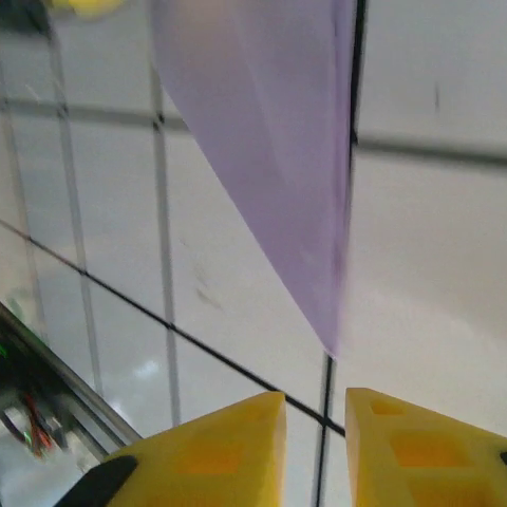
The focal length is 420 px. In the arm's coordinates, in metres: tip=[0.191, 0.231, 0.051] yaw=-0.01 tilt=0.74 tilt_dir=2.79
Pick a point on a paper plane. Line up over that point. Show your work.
Paper plane: at (274, 137)
Where the gripper would land: (406, 345)
Offset right in the picture ~ -0.049 m
Offset up in the picture ~ 0.062 m
Picture right, in the arm's axes = (cos(yaw), sin(yaw)) = (cos(-0.01), sin(-0.01)) = (1.000, -0.010)
Picture up, in the arm's axes = (-sin(yaw), cos(yaw)) = (0.010, 1.000)
Move = offset right * picture right + offset up * picture up = -0.049 * (1.000, -0.010) + 0.062 * (0.010, 1.000) = (-0.048, 0.062) m
New position = tip + move = (0.191, 0.231) + (-0.048, 0.062) = (0.143, 0.293) m
Length of the move = sqrt((-0.048)**2 + 0.062**2) = 0.078 m
Lined up already (within 0.02 m)? 0.078 >= 0.02, so no
